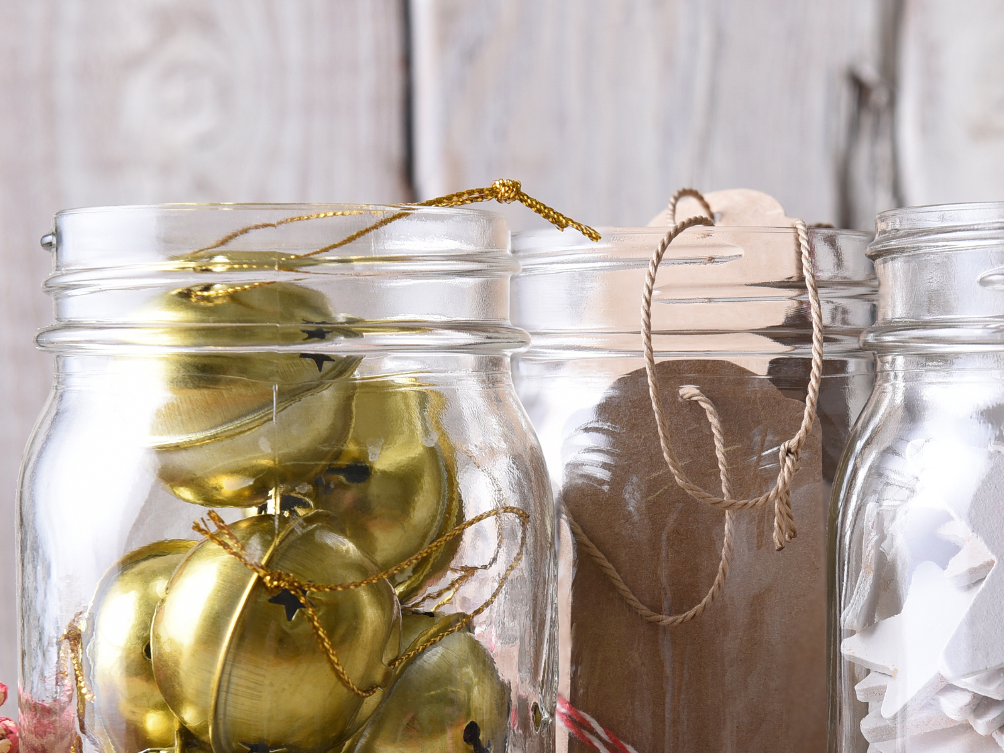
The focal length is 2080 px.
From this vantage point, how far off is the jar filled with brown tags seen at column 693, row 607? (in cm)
44.2 cm
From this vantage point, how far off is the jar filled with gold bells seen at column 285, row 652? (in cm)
36.3 cm
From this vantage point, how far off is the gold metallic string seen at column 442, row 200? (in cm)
40.8 cm
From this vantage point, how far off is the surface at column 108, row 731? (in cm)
38.4 cm
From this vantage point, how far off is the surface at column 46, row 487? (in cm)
40.4 cm
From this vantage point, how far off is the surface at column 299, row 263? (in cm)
38.4 cm
